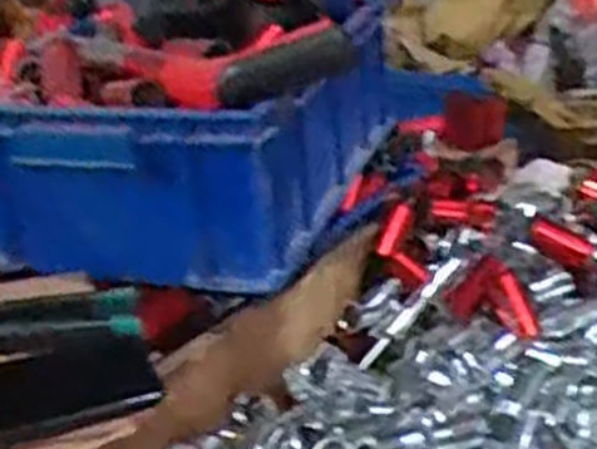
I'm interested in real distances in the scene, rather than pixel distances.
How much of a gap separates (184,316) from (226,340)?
51 millimetres

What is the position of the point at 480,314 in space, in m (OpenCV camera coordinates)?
(0.159, 0.078, 0.840)

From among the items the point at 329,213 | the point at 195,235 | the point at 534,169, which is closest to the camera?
the point at 195,235

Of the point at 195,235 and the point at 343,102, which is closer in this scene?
the point at 195,235

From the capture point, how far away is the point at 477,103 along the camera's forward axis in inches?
47.17

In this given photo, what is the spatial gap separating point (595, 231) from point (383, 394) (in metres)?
0.250

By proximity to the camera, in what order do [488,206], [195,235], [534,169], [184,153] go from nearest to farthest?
[184,153] → [195,235] → [488,206] → [534,169]

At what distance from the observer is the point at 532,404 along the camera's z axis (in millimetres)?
694

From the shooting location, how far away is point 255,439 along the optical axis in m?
0.739

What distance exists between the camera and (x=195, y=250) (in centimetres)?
78.2

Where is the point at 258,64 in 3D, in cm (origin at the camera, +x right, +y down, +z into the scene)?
(-2.8, -11.4, 69.7)

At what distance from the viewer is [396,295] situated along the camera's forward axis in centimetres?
90.1

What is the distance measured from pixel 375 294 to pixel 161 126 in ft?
1.066

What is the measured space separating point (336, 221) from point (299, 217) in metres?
0.126

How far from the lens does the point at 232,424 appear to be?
2.515 ft

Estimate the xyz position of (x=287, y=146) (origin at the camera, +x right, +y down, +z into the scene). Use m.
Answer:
(-0.008, -0.060, 0.739)

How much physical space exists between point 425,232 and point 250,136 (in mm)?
311

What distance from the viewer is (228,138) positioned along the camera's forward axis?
675mm

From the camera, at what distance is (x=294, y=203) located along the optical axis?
765 millimetres

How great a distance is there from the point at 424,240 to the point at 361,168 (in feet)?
0.318

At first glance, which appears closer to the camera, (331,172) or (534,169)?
(331,172)

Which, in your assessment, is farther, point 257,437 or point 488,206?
point 488,206

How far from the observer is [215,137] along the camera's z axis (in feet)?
2.219
